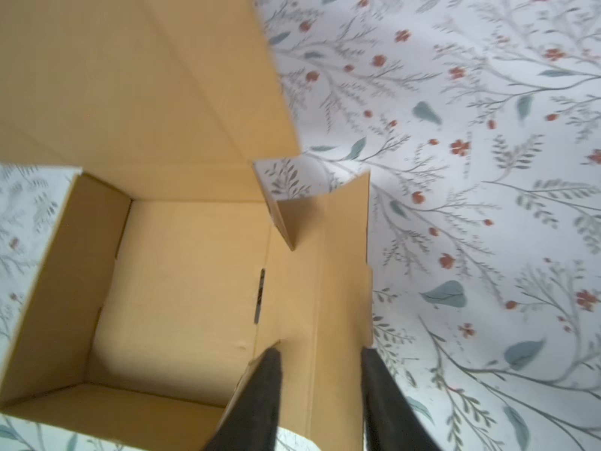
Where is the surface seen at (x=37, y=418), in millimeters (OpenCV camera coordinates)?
(-167, 115, 179)

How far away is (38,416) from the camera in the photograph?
18.1 cm

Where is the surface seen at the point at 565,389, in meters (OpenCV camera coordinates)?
(0.185, 0.106, 0.162)

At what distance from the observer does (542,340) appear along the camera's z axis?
0.17 meters

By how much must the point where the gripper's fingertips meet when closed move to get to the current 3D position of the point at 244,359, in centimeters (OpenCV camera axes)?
(-5.3, 5.2, 11.4)

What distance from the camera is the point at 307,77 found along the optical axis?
0.28 m

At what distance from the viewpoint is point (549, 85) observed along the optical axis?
0.22 meters

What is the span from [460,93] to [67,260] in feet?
1.21

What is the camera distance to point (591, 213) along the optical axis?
184mm

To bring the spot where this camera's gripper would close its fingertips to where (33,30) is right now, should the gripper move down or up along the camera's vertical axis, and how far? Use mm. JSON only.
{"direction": "up", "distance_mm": 103}

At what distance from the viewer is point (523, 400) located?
166 millimetres

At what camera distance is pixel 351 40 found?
11.26 inches

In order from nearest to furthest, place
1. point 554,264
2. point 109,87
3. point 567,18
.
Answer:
point 109,87 < point 554,264 < point 567,18

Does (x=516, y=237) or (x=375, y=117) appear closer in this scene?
(x=516, y=237)

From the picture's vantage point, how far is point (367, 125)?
25.1 cm

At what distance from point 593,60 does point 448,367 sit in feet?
0.98

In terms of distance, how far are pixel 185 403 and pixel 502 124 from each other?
0.35 metres

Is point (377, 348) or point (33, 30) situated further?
point (377, 348)

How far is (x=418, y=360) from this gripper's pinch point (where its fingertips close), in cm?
13.2

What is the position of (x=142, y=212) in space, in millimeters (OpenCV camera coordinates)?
(-148, -12, 252)

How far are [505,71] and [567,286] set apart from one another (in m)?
0.20

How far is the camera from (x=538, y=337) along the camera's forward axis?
17.3 centimetres

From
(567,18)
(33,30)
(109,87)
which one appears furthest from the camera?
(567,18)

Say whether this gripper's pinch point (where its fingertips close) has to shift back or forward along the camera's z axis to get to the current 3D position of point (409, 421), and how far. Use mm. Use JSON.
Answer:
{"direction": "back", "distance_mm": 35}

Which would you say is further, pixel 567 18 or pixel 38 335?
pixel 567 18

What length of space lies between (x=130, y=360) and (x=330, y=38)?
365 millimetres

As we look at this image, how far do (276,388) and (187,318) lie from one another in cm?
16.4
